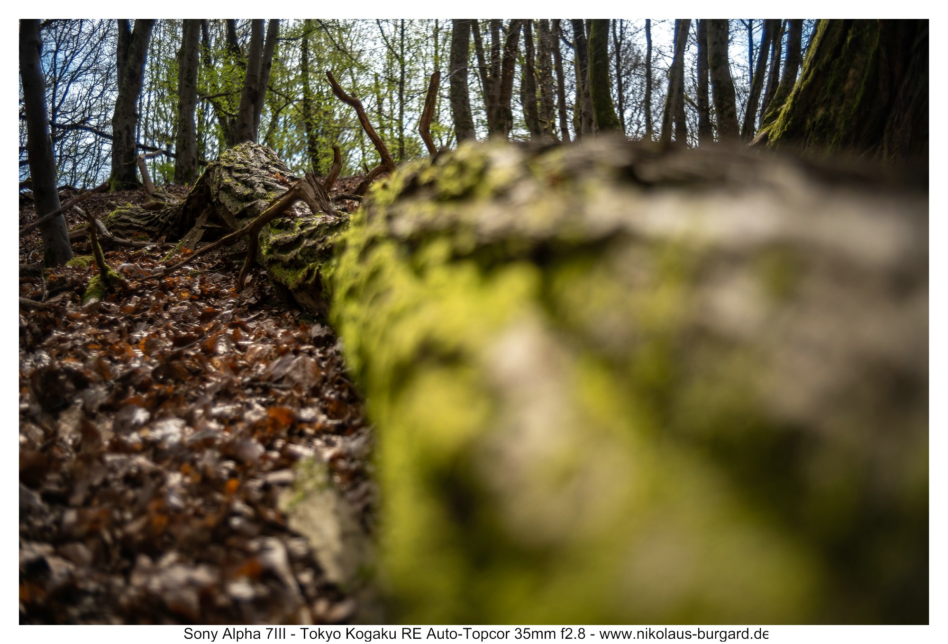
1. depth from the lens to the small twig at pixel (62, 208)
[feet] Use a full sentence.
Relative to the camera, the small twig at pixel (62, 208) sits at a depth of 9.1 ft.
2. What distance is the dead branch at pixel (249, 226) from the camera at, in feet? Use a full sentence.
The estimated depth of the dead branch at pixel (249, 226) from the camera is 10.3 ft.
